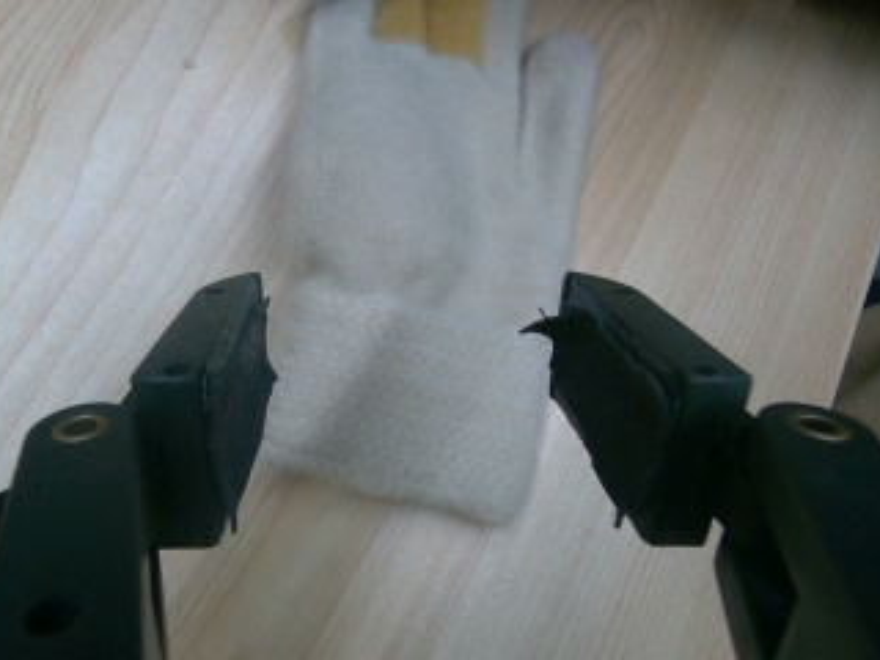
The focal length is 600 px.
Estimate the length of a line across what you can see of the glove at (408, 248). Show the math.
Real size ≈ 8.6 cm
Opposite edges: (285, 231), (565, 270)
Apparent size = √((565 - 285)² + (270 - 231)²) = 283 px
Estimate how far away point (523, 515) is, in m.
0.17
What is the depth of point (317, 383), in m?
0.15
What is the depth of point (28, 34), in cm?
18.3
